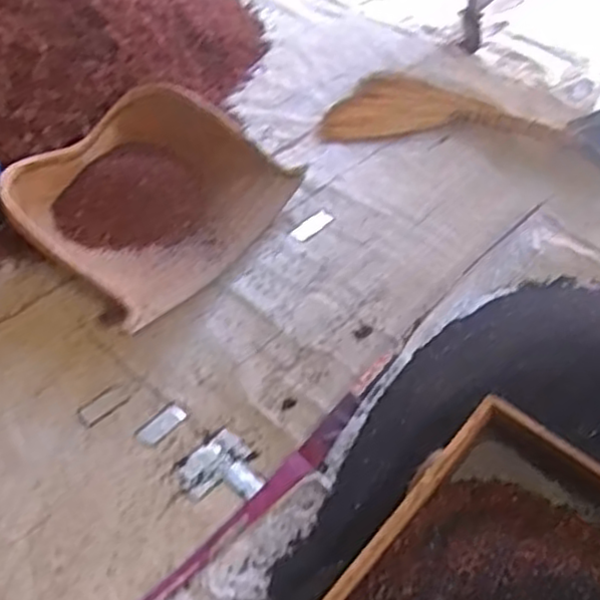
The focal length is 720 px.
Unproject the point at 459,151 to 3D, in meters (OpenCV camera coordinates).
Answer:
(0.454, -0.425, 2.026)

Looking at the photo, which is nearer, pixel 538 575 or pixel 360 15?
pixel 538 575

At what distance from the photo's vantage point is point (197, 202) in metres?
1.861

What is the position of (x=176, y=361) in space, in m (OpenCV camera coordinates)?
(-0.276, 0.138, 1.621)

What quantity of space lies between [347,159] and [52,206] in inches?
31.65

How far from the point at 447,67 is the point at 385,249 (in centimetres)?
78.0

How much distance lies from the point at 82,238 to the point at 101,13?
0.656 m

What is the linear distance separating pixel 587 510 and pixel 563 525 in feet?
0.158

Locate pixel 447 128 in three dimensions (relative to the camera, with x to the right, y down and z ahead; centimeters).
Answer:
(43.5, -50.3, 208.9)

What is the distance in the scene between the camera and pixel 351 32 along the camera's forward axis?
2.422 m

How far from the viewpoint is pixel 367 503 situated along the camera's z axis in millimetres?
1378

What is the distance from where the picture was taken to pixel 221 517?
4.547 feet

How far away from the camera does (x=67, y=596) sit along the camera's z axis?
128.5cm

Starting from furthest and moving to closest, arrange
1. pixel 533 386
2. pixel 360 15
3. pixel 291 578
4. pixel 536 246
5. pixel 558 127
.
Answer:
pixel 360 15
pixel 558 127
pixel 536 246
pixel 533 386
pixel 291 578

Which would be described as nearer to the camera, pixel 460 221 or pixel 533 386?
pixel 533 386

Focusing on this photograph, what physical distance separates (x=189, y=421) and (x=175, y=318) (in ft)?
0.898

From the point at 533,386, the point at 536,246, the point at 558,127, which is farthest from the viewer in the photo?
the point at 558,127

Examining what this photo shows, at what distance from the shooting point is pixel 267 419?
1.506m

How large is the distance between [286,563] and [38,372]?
699 millimetres

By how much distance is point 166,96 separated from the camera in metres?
1.953

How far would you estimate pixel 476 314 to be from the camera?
5.475ft

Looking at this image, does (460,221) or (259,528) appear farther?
(460,221)

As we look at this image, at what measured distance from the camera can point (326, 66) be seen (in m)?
2.317
